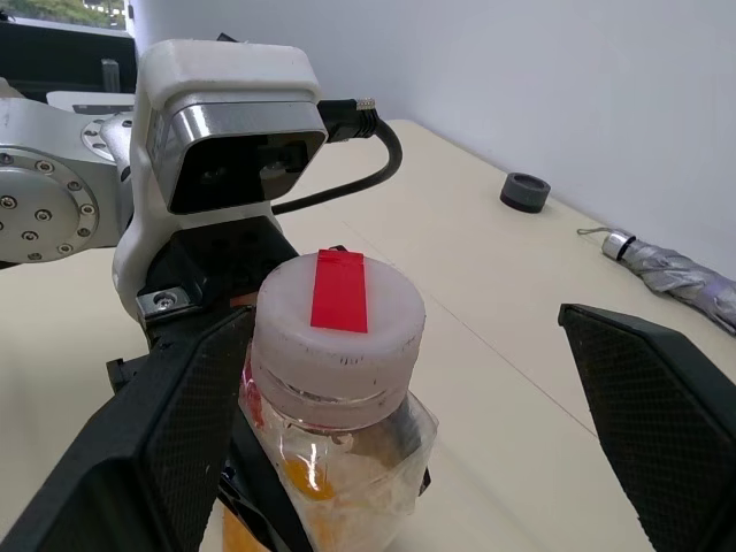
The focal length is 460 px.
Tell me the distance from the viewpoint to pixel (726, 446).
Somewhere near 2.3in.
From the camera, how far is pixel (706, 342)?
The camera is 18.0in from pixel (706, 342).
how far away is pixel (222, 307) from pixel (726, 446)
~5.0in
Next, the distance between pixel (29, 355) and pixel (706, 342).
Looks like 23.3in.
